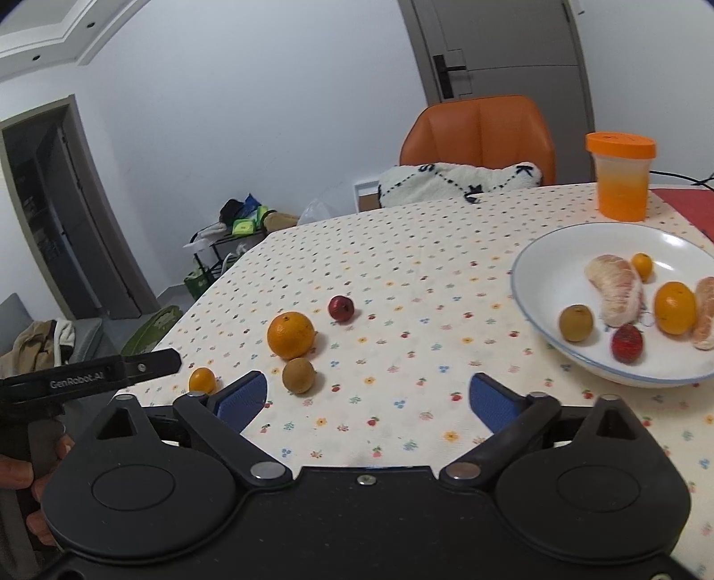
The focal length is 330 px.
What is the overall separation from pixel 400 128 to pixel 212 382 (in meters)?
1.615

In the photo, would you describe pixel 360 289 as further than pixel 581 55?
No

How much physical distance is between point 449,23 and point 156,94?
1843mm

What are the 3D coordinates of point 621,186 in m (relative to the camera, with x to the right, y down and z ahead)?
(0.316, -0.135, 0.308)

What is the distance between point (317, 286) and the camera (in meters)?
0.389

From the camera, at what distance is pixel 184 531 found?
0.118ft

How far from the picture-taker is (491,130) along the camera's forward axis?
32.69 inches

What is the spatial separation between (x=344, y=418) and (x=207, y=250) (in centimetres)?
209.8

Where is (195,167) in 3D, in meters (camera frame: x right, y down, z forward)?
(-1.123, -0.833, 1.865)

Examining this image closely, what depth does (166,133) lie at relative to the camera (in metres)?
1.742

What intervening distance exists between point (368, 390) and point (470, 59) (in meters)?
1.673

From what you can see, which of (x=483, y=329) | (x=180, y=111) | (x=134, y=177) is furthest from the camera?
(x=134, y=177)

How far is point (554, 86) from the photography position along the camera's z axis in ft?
4.029

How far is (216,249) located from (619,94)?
2.401 m

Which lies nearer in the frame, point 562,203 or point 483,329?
point 483,329

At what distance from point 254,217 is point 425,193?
1298mm

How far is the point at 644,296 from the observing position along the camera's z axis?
8.15 inches

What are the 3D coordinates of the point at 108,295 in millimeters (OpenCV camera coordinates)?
(-2429, 3, 2445)

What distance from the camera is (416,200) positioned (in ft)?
2.863

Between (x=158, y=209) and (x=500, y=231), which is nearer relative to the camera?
(x=500, y=231)

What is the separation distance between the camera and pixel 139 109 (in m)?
1.661

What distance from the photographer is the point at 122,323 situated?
250.9 cm

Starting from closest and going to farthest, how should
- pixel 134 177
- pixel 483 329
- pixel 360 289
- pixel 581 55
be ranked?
pixel 483 329, pixel 360 289, pixel 581 55, pixel 134 177
